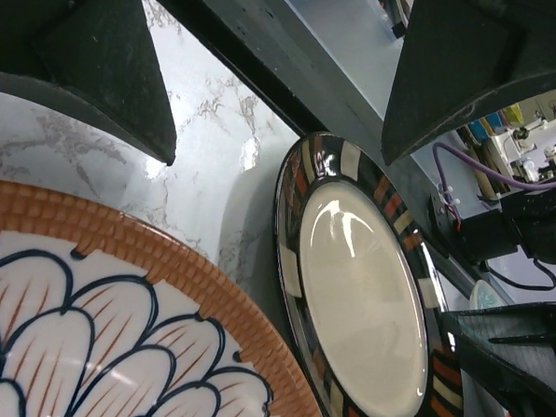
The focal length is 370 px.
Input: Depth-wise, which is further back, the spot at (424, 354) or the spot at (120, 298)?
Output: spot at (424, 354)
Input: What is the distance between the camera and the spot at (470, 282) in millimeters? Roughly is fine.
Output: 505
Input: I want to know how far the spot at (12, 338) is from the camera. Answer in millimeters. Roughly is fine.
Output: 90
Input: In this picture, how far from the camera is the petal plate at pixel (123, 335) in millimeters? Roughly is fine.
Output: 106
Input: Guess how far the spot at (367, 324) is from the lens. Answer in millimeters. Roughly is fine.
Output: 252
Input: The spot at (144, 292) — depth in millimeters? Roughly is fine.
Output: 108
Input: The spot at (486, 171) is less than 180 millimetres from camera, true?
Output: no
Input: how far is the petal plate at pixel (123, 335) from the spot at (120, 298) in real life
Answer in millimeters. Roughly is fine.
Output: 11
